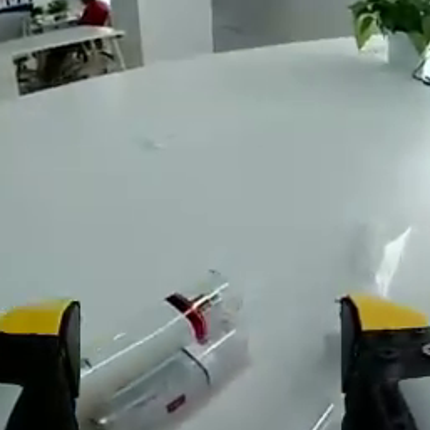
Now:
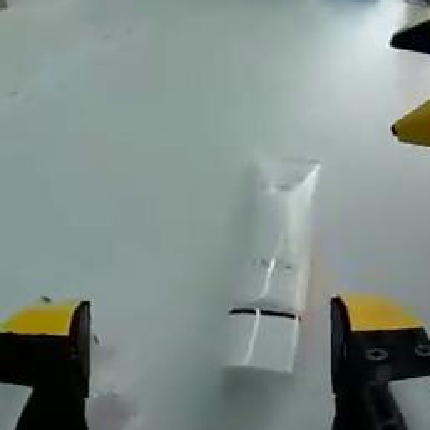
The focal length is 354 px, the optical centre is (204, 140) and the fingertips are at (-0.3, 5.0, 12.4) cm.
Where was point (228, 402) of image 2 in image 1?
[294, 403]
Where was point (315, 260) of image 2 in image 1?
[392, 290]
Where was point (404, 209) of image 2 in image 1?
out of view
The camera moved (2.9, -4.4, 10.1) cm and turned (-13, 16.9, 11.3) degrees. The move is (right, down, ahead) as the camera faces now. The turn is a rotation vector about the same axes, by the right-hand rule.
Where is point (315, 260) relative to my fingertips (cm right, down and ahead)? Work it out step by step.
In image 1: (392, 290)
Lens distortion: too large to triangulate
Depth by eye ~ 22.9 cm
Right of the camera ~ 7.8 cm
Down from the camera ~ 8.4 cm
From the fingertips = (right, down, depth) - fingertips = (7.8, 8.4, 22.9) - (-0.3, 5.0, 12.4) = (8.1, 3.4, 10.5) cm
Between the fingers? no
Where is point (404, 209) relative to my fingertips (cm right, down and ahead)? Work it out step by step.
In image 1: out of view, so can't triangulate
Depth by eye ~ 25.3 cm
Right of the camera ~ 16.4 cm
Down from the camera ~ 5.7 cm
From the fingertips = (right, down, depth) - fingertips = (16.4, 5.7, 25.3) - (-0.3, 5.0, 12.4) = (16.7, 0.7, 12.9) cm
Between the fingers? no
